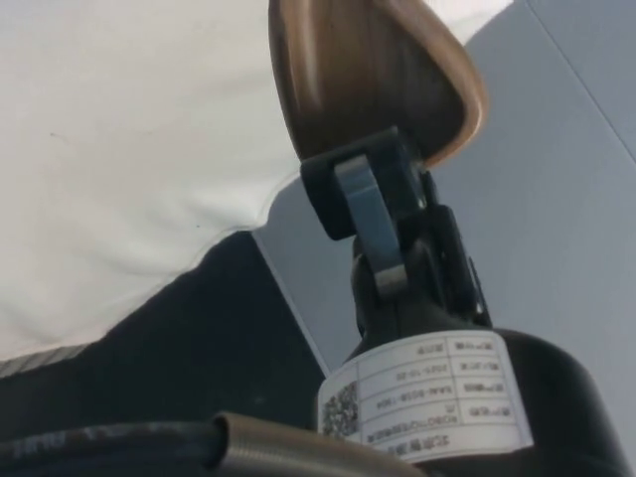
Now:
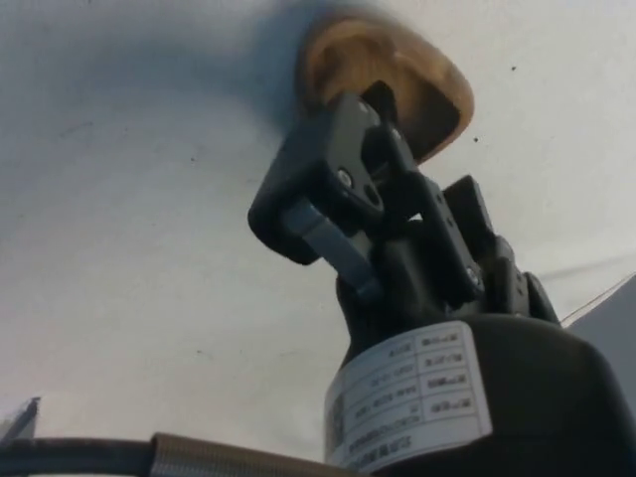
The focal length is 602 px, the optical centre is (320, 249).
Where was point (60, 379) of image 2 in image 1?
out of view
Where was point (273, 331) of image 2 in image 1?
[145, 101]
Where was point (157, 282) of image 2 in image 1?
[12, 50]
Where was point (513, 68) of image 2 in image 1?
out of view
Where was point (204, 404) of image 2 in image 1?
[86, 181]
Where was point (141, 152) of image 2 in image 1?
out of view
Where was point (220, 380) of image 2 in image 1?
[98, 154]
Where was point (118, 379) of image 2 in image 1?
out of view
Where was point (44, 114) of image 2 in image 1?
out of view
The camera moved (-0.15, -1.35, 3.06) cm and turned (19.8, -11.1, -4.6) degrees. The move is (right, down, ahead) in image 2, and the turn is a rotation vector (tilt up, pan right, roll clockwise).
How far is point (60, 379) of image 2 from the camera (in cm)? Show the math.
Same point in image 1: out of view, so can't triangulate
Estimated depth ≈ 37.3 cm
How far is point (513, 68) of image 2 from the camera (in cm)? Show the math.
Same point in image 1: out of view, so can't triangulate
Estimated depth ≈ 29.5 cm
